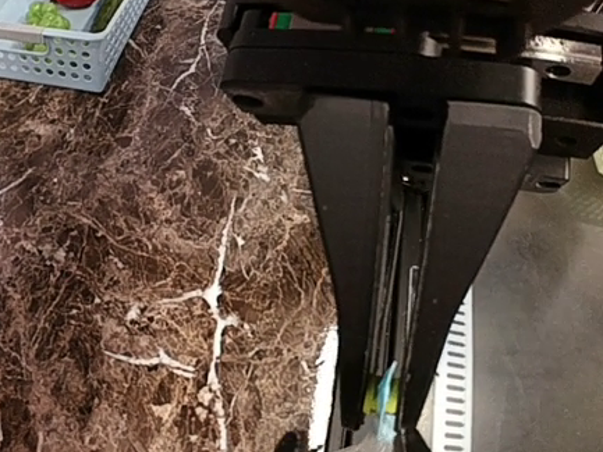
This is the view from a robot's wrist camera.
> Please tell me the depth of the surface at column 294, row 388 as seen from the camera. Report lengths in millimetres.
360
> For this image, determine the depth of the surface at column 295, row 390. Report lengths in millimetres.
359
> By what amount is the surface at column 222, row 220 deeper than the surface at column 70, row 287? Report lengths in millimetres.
72
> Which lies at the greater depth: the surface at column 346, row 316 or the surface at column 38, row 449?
surface at column 38, row 449
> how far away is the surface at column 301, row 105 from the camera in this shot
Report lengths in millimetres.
101
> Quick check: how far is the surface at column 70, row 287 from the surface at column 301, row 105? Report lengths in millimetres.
321
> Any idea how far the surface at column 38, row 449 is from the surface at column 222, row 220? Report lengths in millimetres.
248
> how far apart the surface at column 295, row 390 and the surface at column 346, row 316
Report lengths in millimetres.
278
